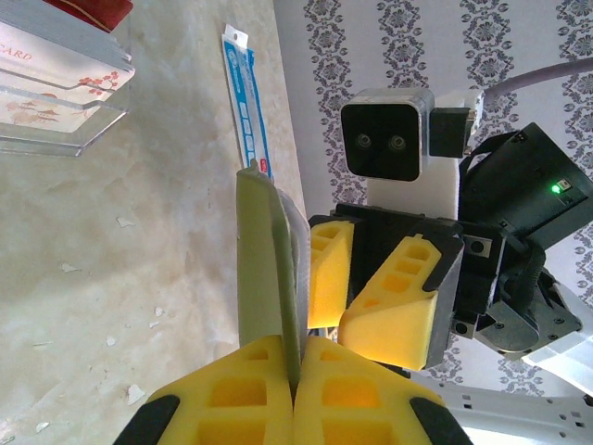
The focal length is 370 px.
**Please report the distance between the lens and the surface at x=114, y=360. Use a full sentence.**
In camera coordinates, the surface at x=114, y=360 has a depth of 9.0 inches.

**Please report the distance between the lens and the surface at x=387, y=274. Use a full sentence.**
In camera coordinates, the surface at x=387, y=274 has a depth of 5.9 inches.

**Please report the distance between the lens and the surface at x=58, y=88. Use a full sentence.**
In camera coordinates, the surface at x=58, y=88 has a depth of 6.7 inches.

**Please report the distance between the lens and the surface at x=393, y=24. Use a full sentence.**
In camera coordinates, the surface at x=393, y=24 has a depth of 25.5 inches.

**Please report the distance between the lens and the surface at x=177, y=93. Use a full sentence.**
In camera coordinates, the surface at x=177, y=93 has a depth of 12.9 inches.

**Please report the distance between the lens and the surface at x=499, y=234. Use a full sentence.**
In camera coordinates, the surface at x=499, y=234 has a depth of 7.0 inches.

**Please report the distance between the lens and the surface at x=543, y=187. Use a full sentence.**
The surface at x=543, y=187 lies at roughly 8.5 inches from the camera.

